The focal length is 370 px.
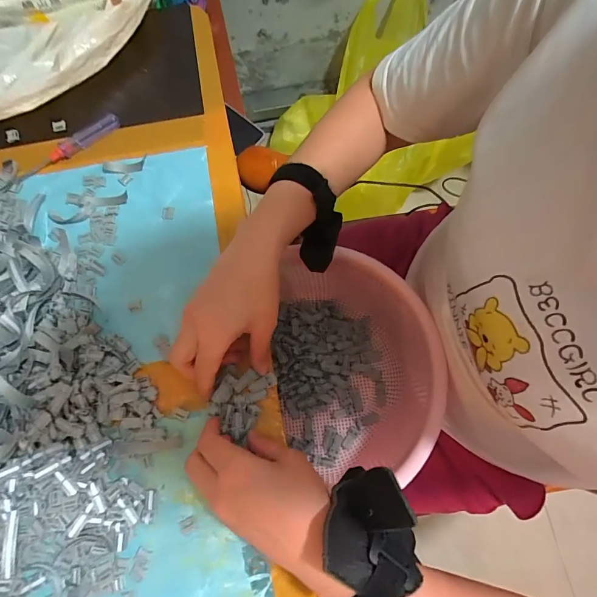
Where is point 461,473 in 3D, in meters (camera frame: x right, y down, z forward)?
(0.183, 0.197, 0.412)

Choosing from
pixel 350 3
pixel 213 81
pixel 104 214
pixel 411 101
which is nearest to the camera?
pixel 411 101

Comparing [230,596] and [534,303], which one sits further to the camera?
[230,596]

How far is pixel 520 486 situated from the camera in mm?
406

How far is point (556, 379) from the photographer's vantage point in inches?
8.30

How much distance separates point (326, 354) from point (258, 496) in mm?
233

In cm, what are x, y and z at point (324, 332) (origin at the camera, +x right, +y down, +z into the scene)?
(3.5, 4.5, 48.9)

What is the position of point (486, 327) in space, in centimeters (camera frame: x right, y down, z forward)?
(12.8, 2.0, 24.9)

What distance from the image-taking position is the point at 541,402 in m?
0.221

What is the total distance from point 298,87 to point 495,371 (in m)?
1.214

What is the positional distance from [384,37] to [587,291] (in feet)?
2.856

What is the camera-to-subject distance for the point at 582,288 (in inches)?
8.36

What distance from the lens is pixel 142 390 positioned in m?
0.340

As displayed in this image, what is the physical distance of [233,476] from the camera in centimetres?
25.5

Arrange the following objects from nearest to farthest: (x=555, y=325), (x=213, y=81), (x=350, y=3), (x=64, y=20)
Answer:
(x=555, y=325)
(x=64, y=20)
(x=213, y=81)
(x=350, y=3)

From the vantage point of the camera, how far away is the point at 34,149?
1.366 feet

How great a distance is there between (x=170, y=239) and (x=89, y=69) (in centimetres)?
21.8

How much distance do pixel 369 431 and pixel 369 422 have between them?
10mm

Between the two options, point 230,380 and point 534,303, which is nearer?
point 534,303

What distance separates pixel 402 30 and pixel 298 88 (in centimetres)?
43.1

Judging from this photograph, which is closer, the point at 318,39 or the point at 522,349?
the point at 522,349

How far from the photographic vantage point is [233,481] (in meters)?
0.255

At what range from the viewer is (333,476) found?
423mm
